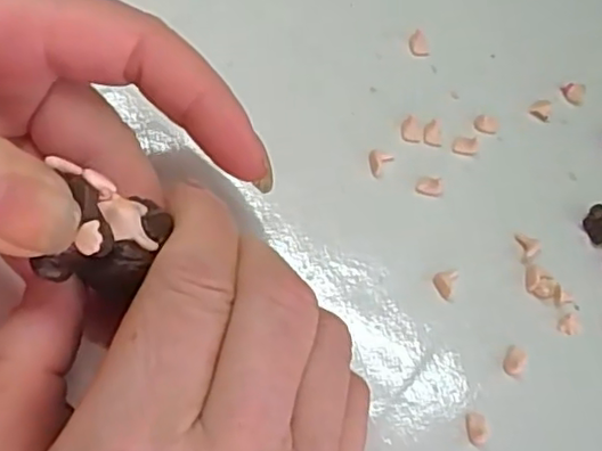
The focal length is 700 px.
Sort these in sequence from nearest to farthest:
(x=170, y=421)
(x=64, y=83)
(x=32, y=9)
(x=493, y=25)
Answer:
(x=170, y=421) < (x=32, y=9) < (x=64, y=83) < (x=493, y=25)

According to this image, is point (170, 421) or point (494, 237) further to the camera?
point (494, 237)

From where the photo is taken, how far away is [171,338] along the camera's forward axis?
0.473 feet

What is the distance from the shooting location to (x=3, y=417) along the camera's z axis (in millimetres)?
152

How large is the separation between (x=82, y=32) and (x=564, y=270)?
14.9cm

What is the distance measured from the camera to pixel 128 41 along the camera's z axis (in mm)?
170

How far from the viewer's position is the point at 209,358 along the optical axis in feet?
0.483

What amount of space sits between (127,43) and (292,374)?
88 mm

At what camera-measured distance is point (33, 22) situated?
0.524 feet

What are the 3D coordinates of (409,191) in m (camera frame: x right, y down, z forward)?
(0.034, -0.010, 0.215)

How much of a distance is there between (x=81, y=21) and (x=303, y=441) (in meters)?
0.110

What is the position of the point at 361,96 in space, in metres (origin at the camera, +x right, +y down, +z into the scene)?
(0.020, -0.042, 0.226)

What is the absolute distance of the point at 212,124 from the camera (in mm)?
173

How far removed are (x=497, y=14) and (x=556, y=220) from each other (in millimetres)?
75

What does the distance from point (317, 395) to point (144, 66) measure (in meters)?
0.090

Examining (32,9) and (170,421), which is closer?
(170,421)

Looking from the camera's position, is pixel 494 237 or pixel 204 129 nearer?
pixel 204 129

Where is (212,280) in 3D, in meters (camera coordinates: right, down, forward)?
(-0.019, 0.012, 0.152)

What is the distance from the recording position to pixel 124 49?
17.0cm

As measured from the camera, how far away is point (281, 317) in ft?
0.496

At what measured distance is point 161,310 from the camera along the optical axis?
146 mm

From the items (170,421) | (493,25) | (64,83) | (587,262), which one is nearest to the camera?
(170,421)

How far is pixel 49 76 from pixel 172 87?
1.23 inches
